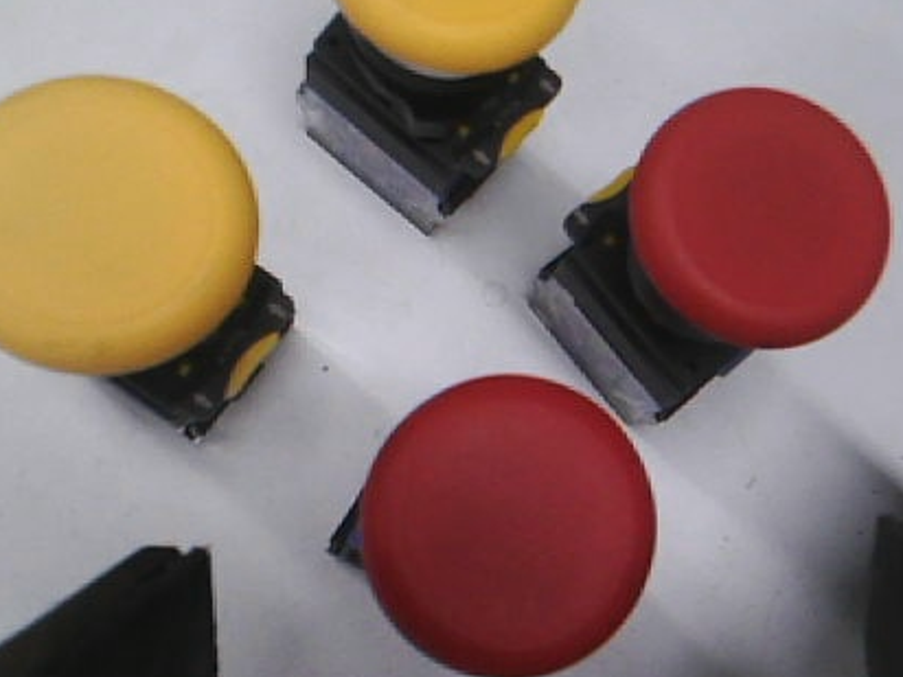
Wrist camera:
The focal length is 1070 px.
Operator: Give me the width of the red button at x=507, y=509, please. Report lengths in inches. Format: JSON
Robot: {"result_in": 1.5}
